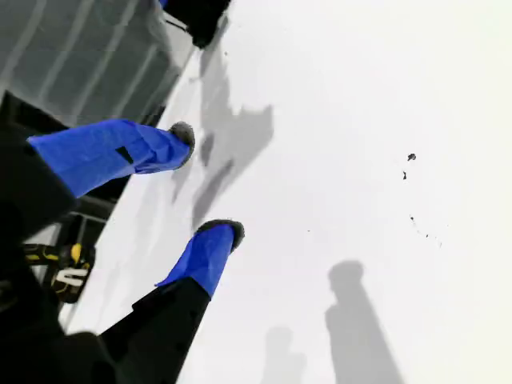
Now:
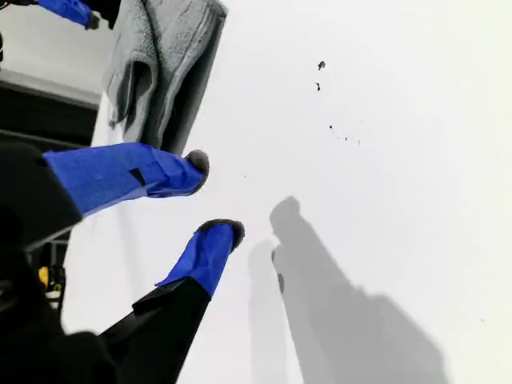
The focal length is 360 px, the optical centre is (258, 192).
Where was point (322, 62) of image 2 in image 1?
[413, 155]
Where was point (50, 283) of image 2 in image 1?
[80, 261]
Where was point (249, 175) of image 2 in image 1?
[314, 233]
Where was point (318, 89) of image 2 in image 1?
[405, 177]
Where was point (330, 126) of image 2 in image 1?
[412, 218]
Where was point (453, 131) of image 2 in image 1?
out of view
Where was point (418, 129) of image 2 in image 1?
[502, 253]
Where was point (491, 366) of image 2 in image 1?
out of view
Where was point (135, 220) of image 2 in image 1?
[184, 232]
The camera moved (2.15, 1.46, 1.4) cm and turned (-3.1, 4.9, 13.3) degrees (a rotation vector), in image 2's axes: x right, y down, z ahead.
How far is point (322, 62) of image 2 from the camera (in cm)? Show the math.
Same point in image 1: (413, 155)
Lens distortion: small
With the camera's turn undone = (413, 155) rotated by (3.1, -4.9, -13.3) degrees = (365, 106)
Disparity in y = 106 - 62 = 44 px
Pixels from centre = 106 - 192 = -86 px
Depth = (focal length · move down - pixels from centre · move ahead) / disparity = (360 · 1.46 - (-86) · 1.4) / 44 = (525.6 - (-120.4)) / 44 = 646 / 44 = 14.7 cm
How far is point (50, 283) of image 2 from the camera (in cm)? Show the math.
Same point in image 1: (80, 261)
Lens distortion: small
With the camera's turn undone = (80, 261) rotated by (3.1, -4.9, -13.3) degrees = (62, 288)
Disparity in x = 62 - 50 = 12 px
Pixels from centre = 62 - 258 = -196 px
Depth = (focal length · move right - pixels from centre · move ahead) / disparity = (360 · 2.15 - (-196) · 1.4) / 12 = (774 - (-274.4)) / 12 = 1048.4 / 12 = 87.4 cm
